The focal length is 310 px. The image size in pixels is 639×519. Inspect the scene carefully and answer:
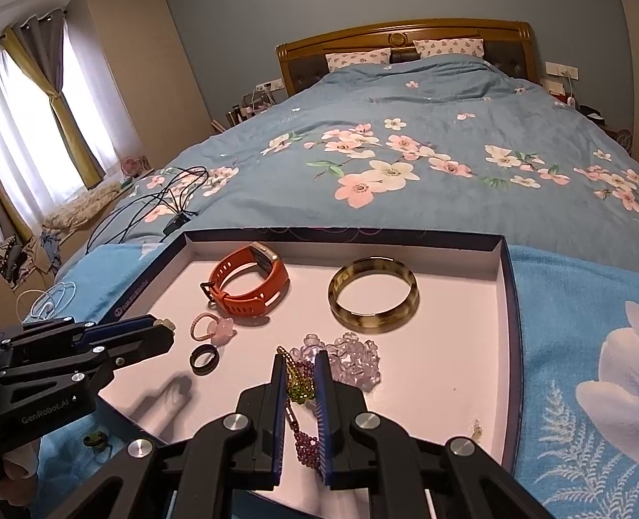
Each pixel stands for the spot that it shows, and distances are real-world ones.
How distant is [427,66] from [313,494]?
74.60 inches

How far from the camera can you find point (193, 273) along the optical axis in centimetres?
29.4

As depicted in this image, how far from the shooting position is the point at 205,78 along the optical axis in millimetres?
2382

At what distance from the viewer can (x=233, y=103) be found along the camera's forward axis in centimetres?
248.2

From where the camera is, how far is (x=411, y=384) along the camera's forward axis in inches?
6.06

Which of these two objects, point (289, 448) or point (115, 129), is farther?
point (115, 129)

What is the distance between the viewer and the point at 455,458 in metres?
0.060

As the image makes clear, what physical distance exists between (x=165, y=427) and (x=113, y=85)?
2.624m

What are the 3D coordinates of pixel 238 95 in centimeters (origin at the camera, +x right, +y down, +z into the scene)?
(-68.9, -147.7, 241.0)

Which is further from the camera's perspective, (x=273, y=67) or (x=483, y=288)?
(x=273, y=67)

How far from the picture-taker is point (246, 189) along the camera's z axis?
56.3 centimetres

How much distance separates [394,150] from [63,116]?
2.532 metres

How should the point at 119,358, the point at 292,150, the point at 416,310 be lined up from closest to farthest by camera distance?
the point at 119,358
the point at 416,310
the point at 292,150

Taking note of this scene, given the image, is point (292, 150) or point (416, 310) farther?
point (292, 150)

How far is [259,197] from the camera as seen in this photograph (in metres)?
0.526

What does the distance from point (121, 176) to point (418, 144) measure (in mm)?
2423

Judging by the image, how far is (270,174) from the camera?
0.576 metres

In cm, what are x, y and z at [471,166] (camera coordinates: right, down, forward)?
(30.5, -19.0, 54.6)

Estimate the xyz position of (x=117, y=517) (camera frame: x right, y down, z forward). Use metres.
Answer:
(-0.040, 0.051, 0.035)

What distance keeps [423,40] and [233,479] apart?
7.007ft

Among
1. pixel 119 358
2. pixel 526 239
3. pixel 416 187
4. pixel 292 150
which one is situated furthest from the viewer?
pixel 292 150

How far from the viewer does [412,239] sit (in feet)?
0.716

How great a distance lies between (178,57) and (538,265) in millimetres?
3090
